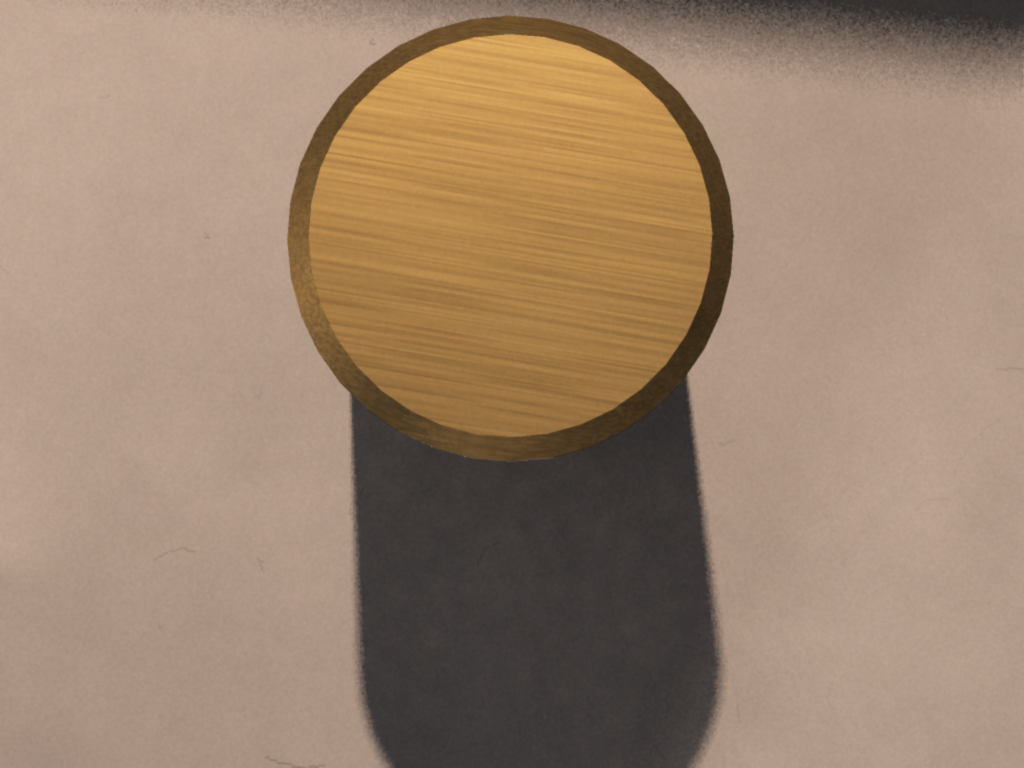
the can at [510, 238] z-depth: 287 mm.
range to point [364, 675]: 395 mm.
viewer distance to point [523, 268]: 287 mm.
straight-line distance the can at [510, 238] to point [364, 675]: 144 mm.
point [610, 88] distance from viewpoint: 288 mm.
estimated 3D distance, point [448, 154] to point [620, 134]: 28 mm.
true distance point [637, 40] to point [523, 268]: 129 mm.
